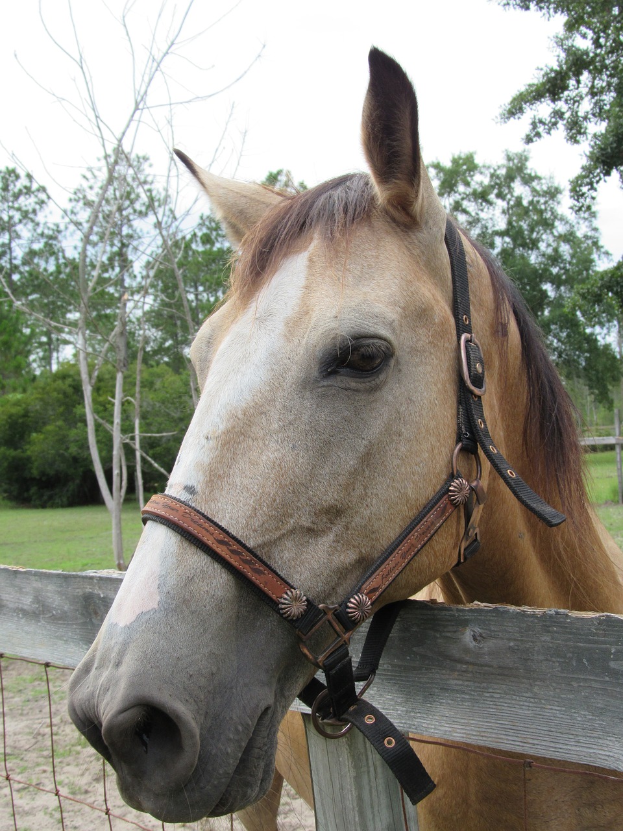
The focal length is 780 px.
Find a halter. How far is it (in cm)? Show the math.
Position in the image: (383, 569)
Edge pixels: (312, 718), (462, 244)
Apparent size = sqrt((462 - 312)^2 + (718 - 244)^2) = 497 px
Actual size: about 42.1 cm
Depth = focal length * actual size / apparent size = 780 * 42.1 / 497 = 66.1 cm
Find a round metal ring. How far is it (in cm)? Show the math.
Position in the image: (331, 722)
Edge pixels: (314, 701), (340, 738)
Apparent size = sqrt((340 - 314)^2 + (738 - 701)^2) = 45 px
Actual size: about 3.8 cm
Depth = focal length * actual size / apparent size = 780 * 3.8 / 45 = 65.9 cm
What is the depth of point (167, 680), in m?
0.569
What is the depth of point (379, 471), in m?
0.687
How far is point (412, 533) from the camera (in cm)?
68.8
